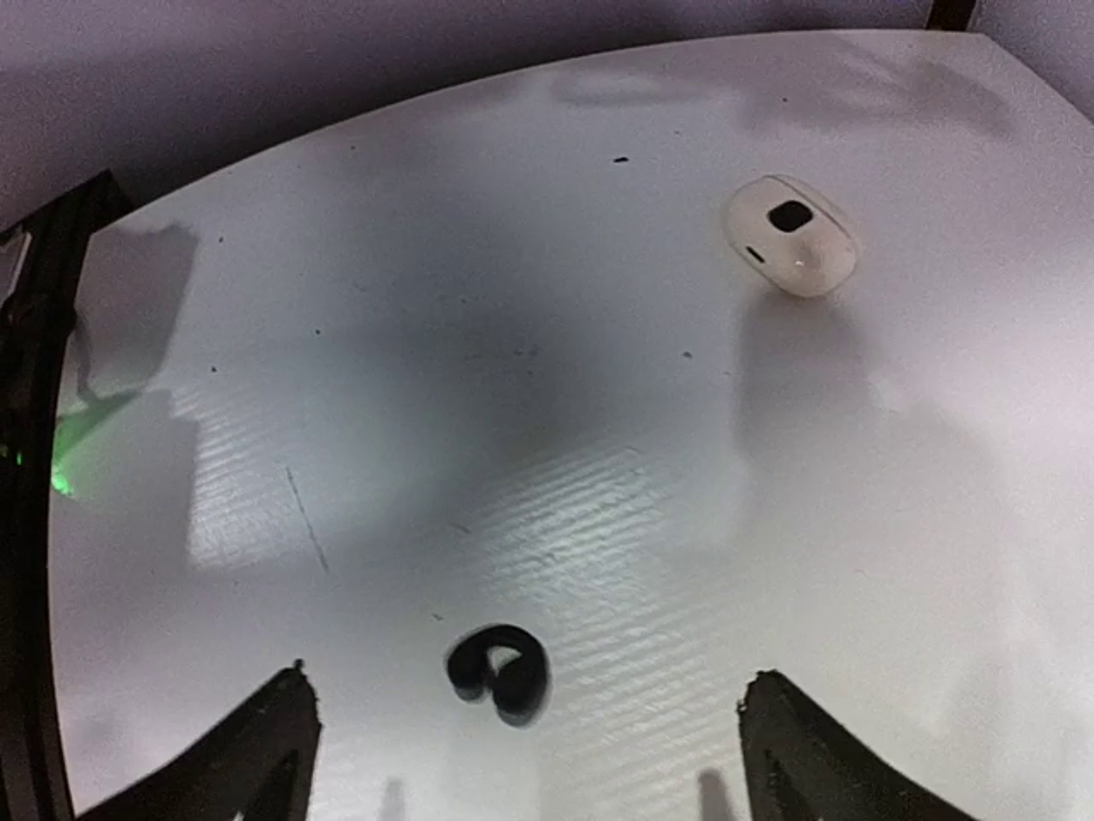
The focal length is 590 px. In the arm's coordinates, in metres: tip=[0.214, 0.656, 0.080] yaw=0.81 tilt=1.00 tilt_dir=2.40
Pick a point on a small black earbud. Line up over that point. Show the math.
Small black earbud: at (518, 685)
Where the gripper would land: (542, 717)
Offset right in the picture ≈ -0.006 m
Offset up in the picture ≈ 0.009 m
Picture right, in the arm's axes = (cos(yaw), sin(yaw)) = (cos(0.81), sin(0.81)) = (0.689, 0.724)
Picture up, in the arm's axes = (-sin(yaw), cos(yaw)) = (-0.724, 0.689)
Move = offset right × picture right + offset up × picture up = -0.006 × (0.689, 0.724) + 0.009 × (-0.724, 0.689) = (-0.011, 0.002) m
New position = tip + move = (0.214, 0.656) + (-0.011, 0.002) = (0.203, 0.658) m
Length of the move = √((-0.011)² + 0.002²) = 0.011 m
Lined up to begin with (within 0.02 m)? 0.011 < 0.02, so yes
